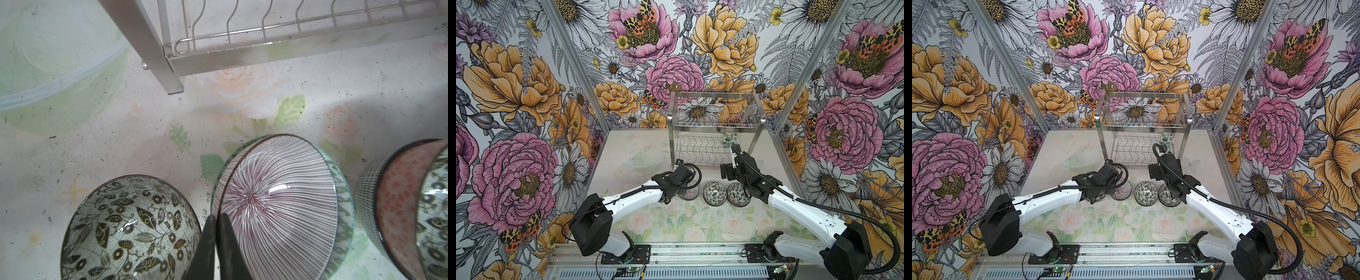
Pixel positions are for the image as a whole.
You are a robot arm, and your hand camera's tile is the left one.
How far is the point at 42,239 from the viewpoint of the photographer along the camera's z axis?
0.608 ft

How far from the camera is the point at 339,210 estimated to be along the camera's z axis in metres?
0.120

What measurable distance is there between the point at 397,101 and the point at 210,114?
23.9 centimetres

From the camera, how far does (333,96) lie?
0.201 meters

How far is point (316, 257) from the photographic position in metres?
0.117

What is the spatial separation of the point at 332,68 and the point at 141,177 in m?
0.257

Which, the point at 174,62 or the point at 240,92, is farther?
the point at 240,92

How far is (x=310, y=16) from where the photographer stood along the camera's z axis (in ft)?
0.711

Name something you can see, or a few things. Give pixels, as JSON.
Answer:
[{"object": "green-patterned bowl", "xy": [345, 205]}]

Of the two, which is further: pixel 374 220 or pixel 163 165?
pixel 163 165

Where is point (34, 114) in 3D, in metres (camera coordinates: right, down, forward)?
(-0.242, -0.026, 0.206)

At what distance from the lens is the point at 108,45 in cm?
21.8

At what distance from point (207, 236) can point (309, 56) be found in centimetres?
23.4

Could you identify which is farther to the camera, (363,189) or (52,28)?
(52,28)

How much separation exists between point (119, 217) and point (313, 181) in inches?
7.71

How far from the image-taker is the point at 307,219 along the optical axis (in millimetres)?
131

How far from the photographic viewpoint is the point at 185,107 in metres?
0.203

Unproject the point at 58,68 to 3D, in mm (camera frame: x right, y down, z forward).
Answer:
(-217, -85, 214)
